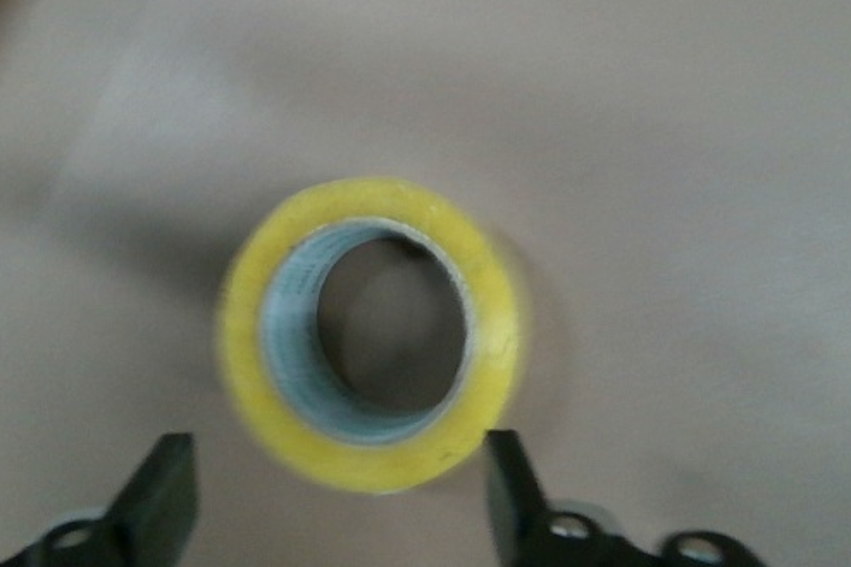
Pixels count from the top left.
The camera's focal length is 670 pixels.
1. At which pixel can you see the tape, and how far away, in mm?
(243, 347), 231 millimetres
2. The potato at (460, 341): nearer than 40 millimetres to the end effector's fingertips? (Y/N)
The camera can't see the potato from here.
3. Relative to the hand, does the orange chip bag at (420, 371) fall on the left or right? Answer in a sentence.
The camera can't see the orange chip bag from here.
